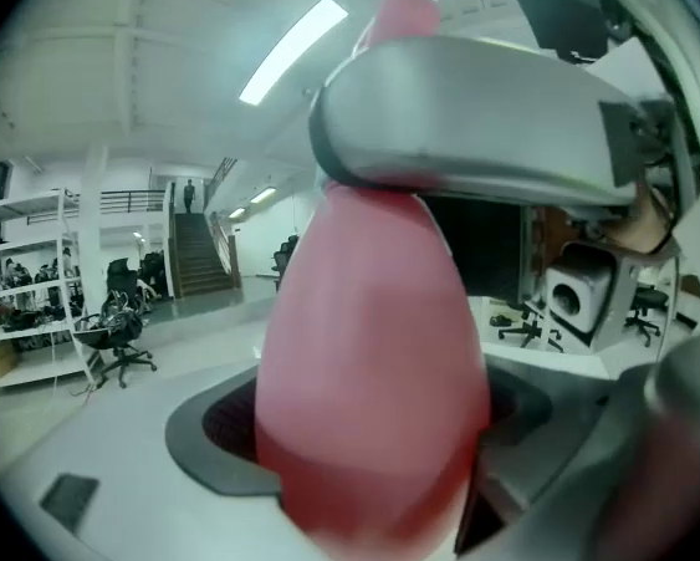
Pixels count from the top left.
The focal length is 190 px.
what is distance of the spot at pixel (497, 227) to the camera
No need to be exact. 3 in
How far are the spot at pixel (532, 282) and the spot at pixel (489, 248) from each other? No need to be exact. 1 in
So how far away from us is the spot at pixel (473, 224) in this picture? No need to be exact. 3 in
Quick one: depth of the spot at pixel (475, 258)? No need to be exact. 3 in
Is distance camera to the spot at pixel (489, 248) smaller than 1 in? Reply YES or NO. NO
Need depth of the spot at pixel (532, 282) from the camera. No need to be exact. 3 in
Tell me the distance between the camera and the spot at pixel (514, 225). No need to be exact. 3 in
